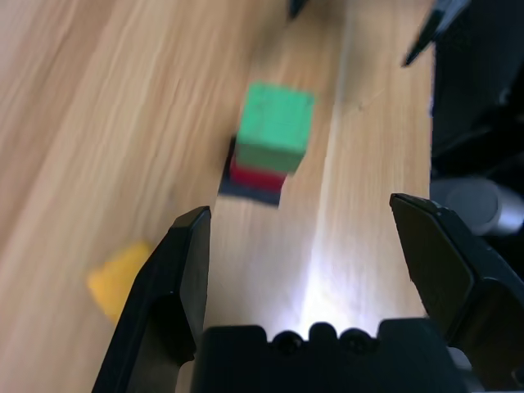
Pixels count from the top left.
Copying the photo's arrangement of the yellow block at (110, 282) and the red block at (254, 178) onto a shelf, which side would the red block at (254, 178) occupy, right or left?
right

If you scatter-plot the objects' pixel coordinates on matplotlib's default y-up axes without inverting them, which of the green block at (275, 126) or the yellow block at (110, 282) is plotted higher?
the yellow block

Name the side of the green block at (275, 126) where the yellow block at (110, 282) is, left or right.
left

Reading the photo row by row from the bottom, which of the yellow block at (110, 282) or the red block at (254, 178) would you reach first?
the yellow block

